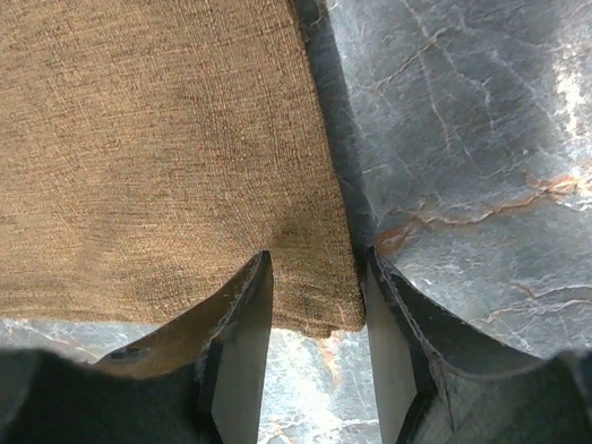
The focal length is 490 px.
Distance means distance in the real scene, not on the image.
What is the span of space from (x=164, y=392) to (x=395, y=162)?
9.6 centimetres

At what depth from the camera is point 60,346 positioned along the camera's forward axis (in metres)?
0.242

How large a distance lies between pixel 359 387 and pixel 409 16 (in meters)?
0.133

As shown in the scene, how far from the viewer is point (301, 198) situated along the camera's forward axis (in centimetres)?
13.8

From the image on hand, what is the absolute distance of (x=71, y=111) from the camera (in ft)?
0.507

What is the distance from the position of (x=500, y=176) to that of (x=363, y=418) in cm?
11.7

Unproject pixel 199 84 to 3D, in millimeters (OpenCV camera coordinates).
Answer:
(-26, -37, 132)

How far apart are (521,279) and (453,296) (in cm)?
2.1

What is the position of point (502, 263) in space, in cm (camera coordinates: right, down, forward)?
(5.9, 1.2, 13.6)

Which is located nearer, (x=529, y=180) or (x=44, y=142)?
(x=529, y=180)

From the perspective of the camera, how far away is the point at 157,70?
135mm

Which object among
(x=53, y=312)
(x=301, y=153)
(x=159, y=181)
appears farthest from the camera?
(x=53, y=312)

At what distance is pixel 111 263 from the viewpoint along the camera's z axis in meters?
0.182

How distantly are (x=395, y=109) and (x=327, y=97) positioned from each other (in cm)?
1.8

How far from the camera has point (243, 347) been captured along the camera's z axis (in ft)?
0.315

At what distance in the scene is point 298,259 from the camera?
149mm

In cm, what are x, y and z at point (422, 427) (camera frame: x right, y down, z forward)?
(1.7, 2.7, 6.5)

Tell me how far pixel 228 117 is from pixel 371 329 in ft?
0.230

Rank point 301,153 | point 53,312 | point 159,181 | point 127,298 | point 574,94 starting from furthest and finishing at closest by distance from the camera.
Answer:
point 53,312 → point 127,298 → point 159,181 → point 301,153 → point 574,94

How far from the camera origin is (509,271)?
137mm

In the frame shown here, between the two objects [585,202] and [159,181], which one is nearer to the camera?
[585,202]

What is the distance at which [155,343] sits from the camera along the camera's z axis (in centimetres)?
8.3
